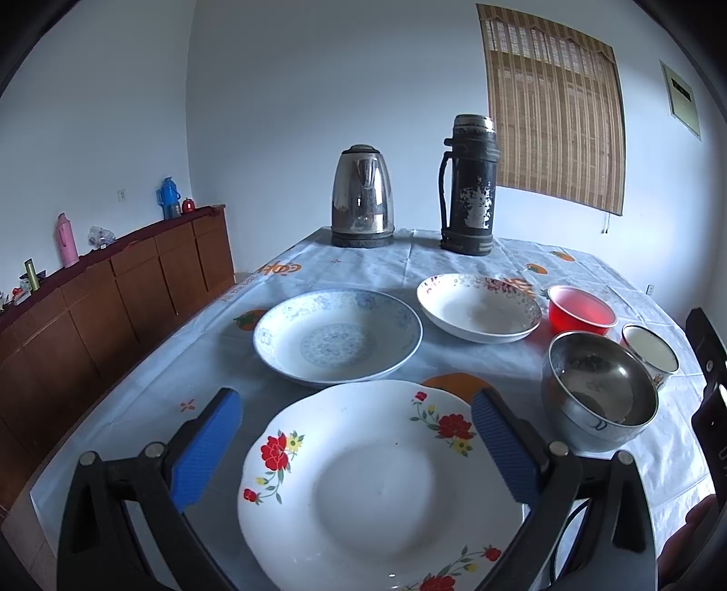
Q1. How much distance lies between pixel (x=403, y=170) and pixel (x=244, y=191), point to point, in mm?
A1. approx. 1326 mm

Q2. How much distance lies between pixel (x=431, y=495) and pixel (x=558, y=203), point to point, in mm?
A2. approx. 2103 mm

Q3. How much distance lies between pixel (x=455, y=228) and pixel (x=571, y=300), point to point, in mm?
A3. approx. 337 mm

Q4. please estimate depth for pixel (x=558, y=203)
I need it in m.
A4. approx. 1.468 m

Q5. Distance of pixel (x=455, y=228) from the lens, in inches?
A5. approx. 23.5 in

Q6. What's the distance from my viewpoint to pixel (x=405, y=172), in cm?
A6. approx. 169.6 cm

